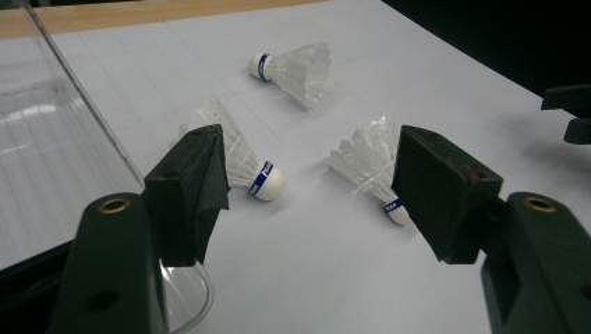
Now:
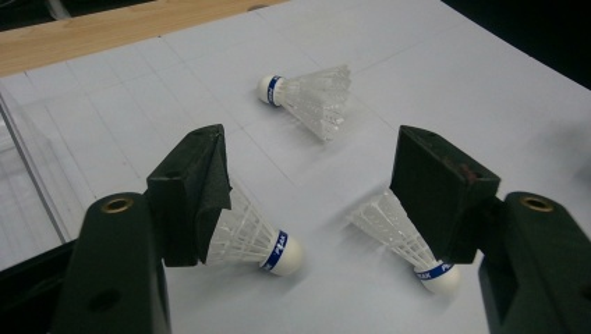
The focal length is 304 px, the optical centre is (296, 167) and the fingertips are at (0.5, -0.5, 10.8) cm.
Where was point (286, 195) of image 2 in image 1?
[272, 146]
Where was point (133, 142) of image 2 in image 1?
[136, 96]
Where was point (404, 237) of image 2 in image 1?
[374, 171]
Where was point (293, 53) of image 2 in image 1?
[281, 45]
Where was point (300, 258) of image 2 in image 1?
[283, 185]
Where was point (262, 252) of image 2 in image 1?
[249, 179]
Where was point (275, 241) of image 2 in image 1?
[260, 168]
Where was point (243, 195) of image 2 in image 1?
[234, 128]
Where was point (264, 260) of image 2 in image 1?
[251, 183]
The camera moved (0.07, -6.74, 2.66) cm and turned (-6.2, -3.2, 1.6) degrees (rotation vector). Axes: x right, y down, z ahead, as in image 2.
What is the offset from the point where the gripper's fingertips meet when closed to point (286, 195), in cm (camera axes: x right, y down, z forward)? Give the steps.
Match in image 1: (272, 146)
Lens distortion: small
Corrected for the turn = (272, 146) rotated by (6.2, 3.2, -1.6) degrees = (288, 113)
Shift in y = 113 - 195 = -82 px
Pixels from centre = 113 - 167 = -54 px
Depth = (focal length * move down - pixels from centre * move ahead) / shift = (304 * (-6.74) - (-54) * 2.66) / (-82) = (-2048.96 - (-143.64)) / (-82) = -1905.32 / (-82) = 23.2 cm
Right of the camera = (x - centre x) * depth / focal length = (286 - 296) * 23.2 / 304 = -0.8 cm
Down from the camera = (y - centre y) * depth / focal length = (195 - 167) * 23.2 / 304 = 2.1 cm
From the fingertips = (right, down, depth) - fingertips = (-0.8, 2.1, 23.2) - (0.5, -0.5, 10.8) = (-1.3, 2.6, 12.4) cm
Between the fingers? no
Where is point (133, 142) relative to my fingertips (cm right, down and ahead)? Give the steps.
Match in image 1: (136, 96)
Lens distortion: small
Corrected for the turn = (136, 96) rotated by (6.2, 3.2, -1.6) degrees = (150, 67)
Shift in y = 67 - 142 = -75 px
Pixels from centre = 67 - 167 = -100 px
Depth = (focal length * move down - pixels from centre * move ahead) / shift = (304 * (-6.74) - (-100) * 2.66) / (-75) = (-2048.96 - (-266)) / (-75) = -1782.96 / (-75) = 23.8 cm
Right of the camera = (x - centre x) * depth / focal length = (133 - 296) * 23.8 / 304 = -12.8 cm
Down from the camera = (y - centre y) * depth / focal length = (142 - 167) * 23.8 / 304 = -2.0 cm
From the fingertips = (right, down, depth) - fingertips = (-12.8, -2.0, 23.8) - (0.5, -0.5, 10.8) = (-13.3, -1.5, 13.0) cm
Between the fingers? no
